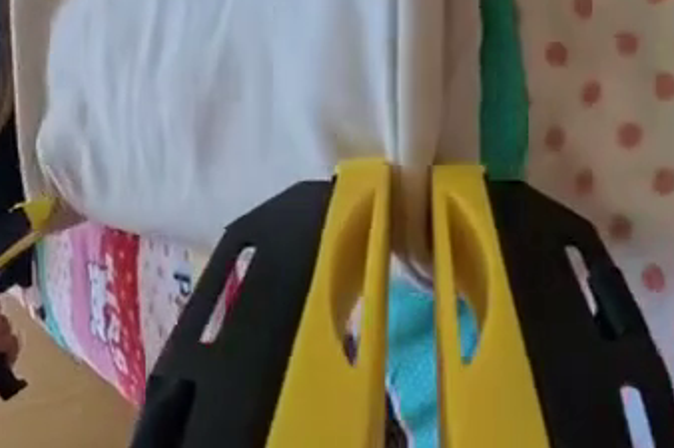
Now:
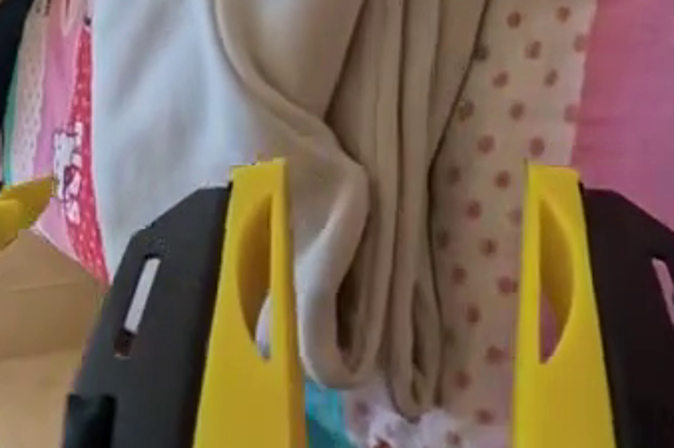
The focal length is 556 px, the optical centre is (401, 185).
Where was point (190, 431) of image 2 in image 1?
on the gripper
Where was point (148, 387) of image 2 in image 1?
on the gripper
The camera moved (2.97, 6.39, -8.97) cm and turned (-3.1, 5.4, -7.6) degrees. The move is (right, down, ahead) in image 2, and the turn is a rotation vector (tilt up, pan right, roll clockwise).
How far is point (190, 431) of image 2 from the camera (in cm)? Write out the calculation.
Same point in image 1: it moves with the camera, so can't triangulate
Estimated depth ≈ 6.7 cm
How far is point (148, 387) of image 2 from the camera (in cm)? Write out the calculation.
Same point in image 1: it moves with the camera, so can't triangulate
Estimated depth ≈ 7.1 cm
